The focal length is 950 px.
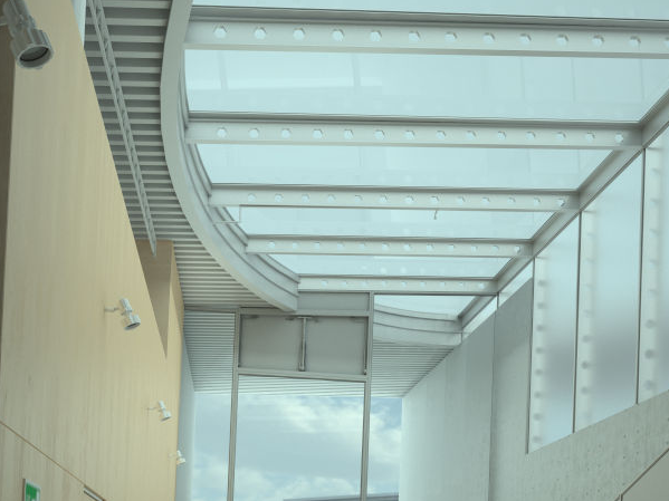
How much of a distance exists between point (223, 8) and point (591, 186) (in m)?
5.18

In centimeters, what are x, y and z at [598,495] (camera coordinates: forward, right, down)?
(987, 282, 251)

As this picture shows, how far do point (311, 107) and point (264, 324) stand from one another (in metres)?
5.42

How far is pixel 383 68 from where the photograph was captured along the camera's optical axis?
9130mm

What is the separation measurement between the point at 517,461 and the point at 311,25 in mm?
6881

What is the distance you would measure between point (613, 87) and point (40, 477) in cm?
719

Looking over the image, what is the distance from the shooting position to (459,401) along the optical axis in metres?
14.5

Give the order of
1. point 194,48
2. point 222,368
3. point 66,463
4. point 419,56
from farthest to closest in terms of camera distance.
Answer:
point 222,368 → point 419,56 → point 194,48 → point 66,463

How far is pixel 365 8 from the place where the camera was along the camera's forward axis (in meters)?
8.24

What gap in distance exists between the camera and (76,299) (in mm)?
4890

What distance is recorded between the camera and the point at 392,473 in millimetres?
13992

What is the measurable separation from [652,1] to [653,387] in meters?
3.19

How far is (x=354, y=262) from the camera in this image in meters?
14.3

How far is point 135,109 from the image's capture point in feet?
28.1

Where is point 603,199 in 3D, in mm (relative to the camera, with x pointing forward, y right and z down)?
(11193, 2950, -511)

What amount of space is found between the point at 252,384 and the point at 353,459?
186 centimetres

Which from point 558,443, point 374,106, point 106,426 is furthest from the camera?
point 558,443

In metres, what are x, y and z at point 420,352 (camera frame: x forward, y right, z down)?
(14.67, 1.30, 1.48)

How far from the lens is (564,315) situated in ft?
39.1

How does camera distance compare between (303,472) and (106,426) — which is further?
(303,472)

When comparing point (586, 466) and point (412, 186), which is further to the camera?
point (412, 186)

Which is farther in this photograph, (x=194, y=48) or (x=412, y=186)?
(x=412, y=186)

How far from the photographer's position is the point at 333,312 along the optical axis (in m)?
14.7
